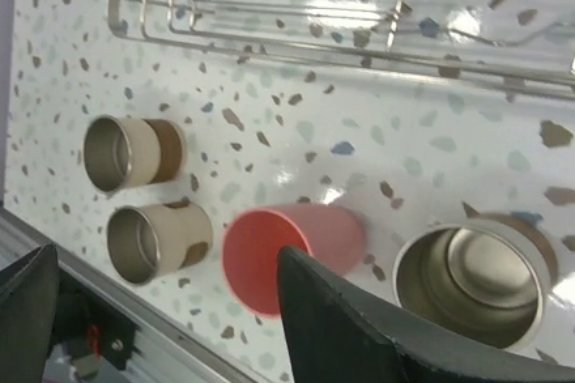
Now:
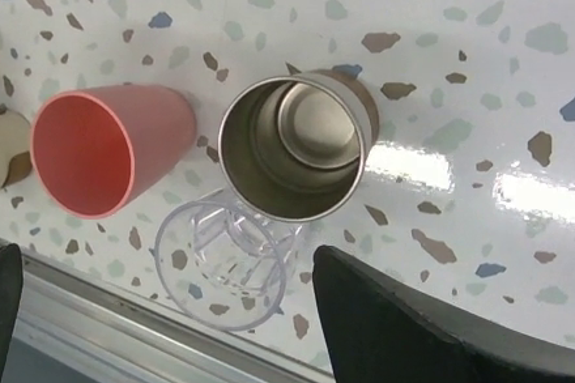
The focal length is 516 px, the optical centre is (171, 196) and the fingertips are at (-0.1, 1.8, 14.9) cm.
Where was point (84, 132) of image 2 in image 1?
[270, 241]
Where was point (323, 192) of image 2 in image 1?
[492, 331]
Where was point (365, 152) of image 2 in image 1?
[543, 300]
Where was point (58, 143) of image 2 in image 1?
[245, 246]
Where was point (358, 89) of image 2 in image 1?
[537, 238]
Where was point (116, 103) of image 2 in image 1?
[302, 221]
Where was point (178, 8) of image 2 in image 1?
[361, 140]
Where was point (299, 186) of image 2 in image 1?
[466, 319]
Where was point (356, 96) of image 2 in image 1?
[534, 245]
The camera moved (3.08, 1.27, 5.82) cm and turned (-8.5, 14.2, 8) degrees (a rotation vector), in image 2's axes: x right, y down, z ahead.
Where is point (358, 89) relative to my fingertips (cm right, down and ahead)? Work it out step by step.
Match in image 1: (537, 238)
Lens distortion: small
Corrected for the turn = (537, 238) rotated by (8.5, -14.2, -8) degrees = (369, 124)
Parallax in y = 124 - 89 = 35 px
Pixels from centre = 124 - 196 = -72 px
Depth = (focal length * move down - pixels from centre * move ahead) / parallax = (516 * 1.27 - (-72) * 5.82) / 35 = (655.32 - (-419.04)) / 35 = 1074.36 / 35 = 30.7 cm
Right of the camera = (x - centre x) * depth / focal length = (358 - 171) * 30.7 / 516 = 11.1 cm
Down from the camera = (y - centre y) * depth / focal length = (89 - 196) * 30.7 / 516 = -6.4 cm
From the fingertips = (right, down, depth) - fingertips = (11.1, -6.4, 30.7) - (-0.1, 1.8, 14.9) = (11.2, -8.2, 15.8) cm
Is that point where the fingertips would close? no
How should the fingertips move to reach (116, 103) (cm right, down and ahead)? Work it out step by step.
Match in image 1: (302, 221)
Lens distortion: small
Corrected for the turn = (302, 221) rotated by (8.5, -14.2, -8) degrees = (169, 135)
Parallax in x = 169 - 116 = 53 px
Pixels from centre = 169 - 171 = -2 px
Depth = (focal length * move right - pixels from centre * move ahead) / parallax = (516 * 3.08 - (-2) * 5.82) / 53 = (1589.28 - (-11.64)) / 53 = 1600.92 / 53 = 30.2 cm
Right of the camera = (x - centre x) * depth / focal length = (116 - 171) * 30.2 / 516 = -3.2 cm
Down from the camera = (y - centre y) * depth / focal length = (103 - 196) * 30.2 / 516 = -5.4 cm
From the fingertips = (right, down, depth) - fingertips = (-3.2, -5.4, 30.2) - (-0.1, 1.8, 14.9) = (-3.1, -7.2, 15.3) cm
Is that point where the fingertips would close? no
